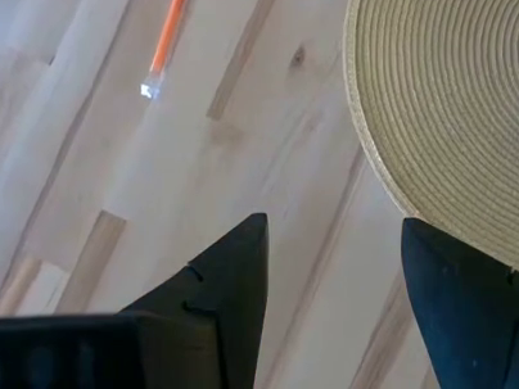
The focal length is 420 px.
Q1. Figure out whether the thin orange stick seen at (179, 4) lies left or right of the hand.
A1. left

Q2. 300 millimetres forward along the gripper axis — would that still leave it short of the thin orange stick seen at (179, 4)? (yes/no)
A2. No

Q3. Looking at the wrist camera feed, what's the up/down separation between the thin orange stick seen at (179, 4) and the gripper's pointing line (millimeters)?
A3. up: 60

